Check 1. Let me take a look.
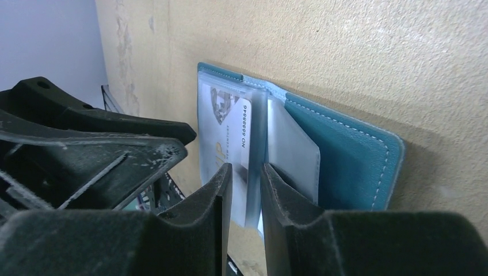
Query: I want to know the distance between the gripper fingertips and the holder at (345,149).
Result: 64 mm
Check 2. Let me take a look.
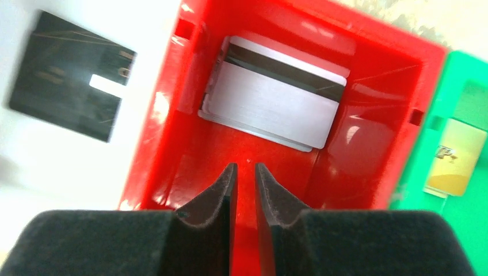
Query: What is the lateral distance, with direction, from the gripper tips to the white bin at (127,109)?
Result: left by 82 mm
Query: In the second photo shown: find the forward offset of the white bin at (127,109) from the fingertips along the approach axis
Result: 44 mm
